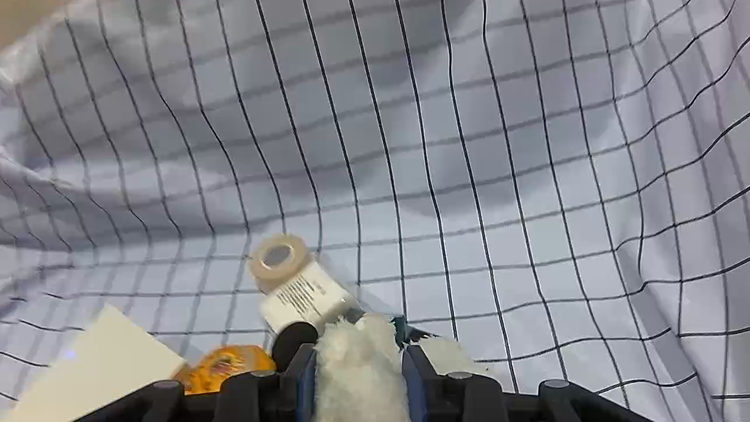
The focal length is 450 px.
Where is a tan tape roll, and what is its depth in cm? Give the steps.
Location: (278, 260)
Opposite edges: (252, 275), (303, 241)
Size in pixels = √((303 - 252)² + (275 - 241)²) = 61 px
Actual size ≈ 4.7 cm
Depth = focal length × actual size / size in pixels = 450 × 4.7 / 61 = 34.7 cm
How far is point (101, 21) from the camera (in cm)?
27.8
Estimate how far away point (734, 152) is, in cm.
20.3
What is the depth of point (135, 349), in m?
0.256
